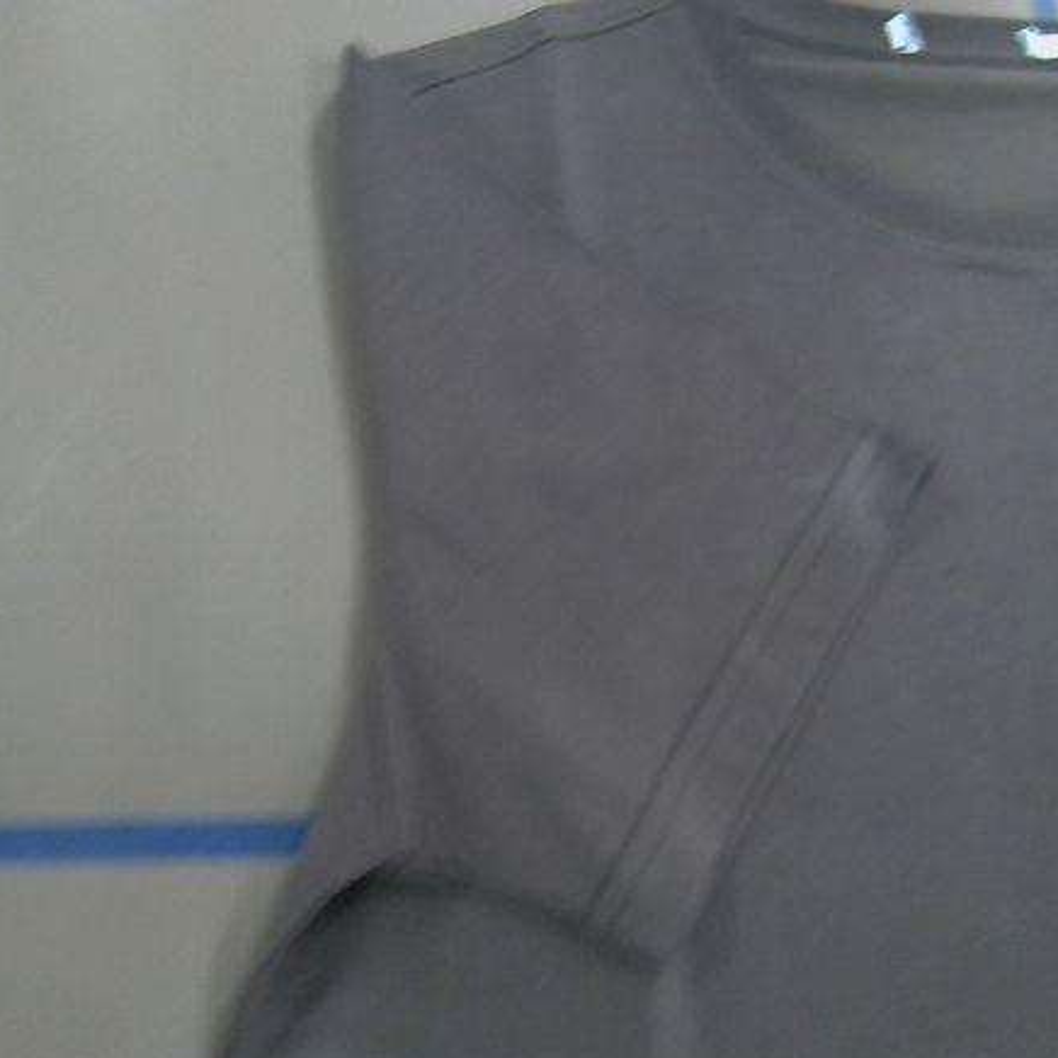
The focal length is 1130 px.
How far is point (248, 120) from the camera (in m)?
0.299
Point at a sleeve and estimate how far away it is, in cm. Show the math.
Position in the image: (632, 544)
Edge pixels: (371, 493), (901, 529)
Apparent size = √((901 − 371)² + (529 − 493)²) = 531 px
Actual size ≈ 13.6 cm
Depth = focal length × actual size / apparent size = 1130 × 13.6 / 531 = 28.9 cm
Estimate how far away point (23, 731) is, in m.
0.260
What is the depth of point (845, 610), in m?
0.284
